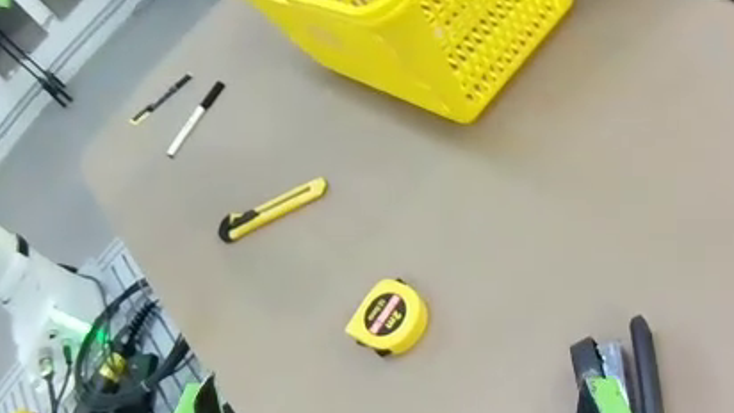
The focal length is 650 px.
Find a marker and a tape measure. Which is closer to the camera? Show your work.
Marker: at (216, 91), depth ≈ 92.7 cm
Tape measure: at (389, 323), depth ≈ 51.7 cm
Compare the depths: 51.7 < 92.7
Closer: tape measure
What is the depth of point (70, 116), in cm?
380.9
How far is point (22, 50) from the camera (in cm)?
390.8
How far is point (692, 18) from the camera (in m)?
0.560
